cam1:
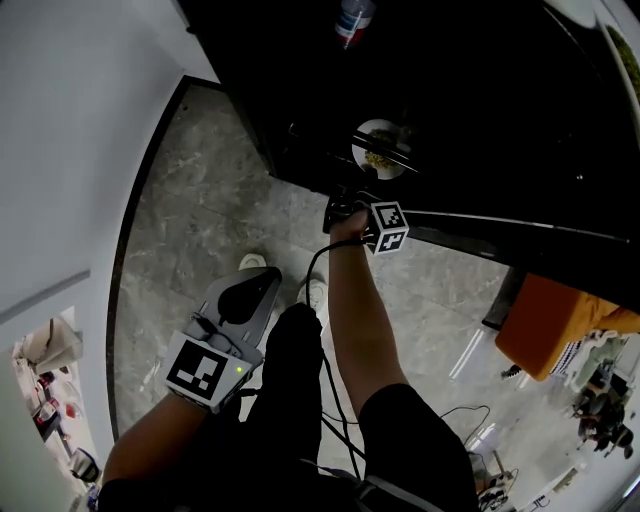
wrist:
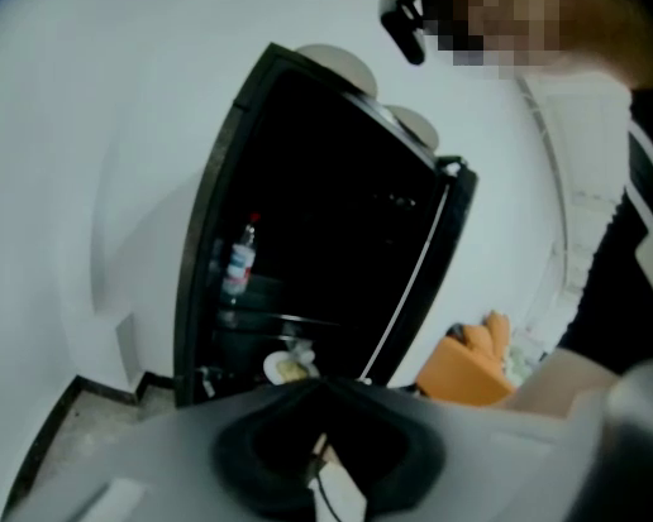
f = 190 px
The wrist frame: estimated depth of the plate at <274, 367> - 434 mm
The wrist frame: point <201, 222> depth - 202 mm
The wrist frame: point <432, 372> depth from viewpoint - 1057 mm
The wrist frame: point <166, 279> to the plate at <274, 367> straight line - 439 mm
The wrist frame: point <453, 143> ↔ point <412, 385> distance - 1529 mm
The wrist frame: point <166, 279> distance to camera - 495 mm
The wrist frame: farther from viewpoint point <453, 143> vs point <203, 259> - point <453, 143>
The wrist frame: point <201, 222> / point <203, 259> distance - 45 mm
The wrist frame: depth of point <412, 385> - 1163 mm
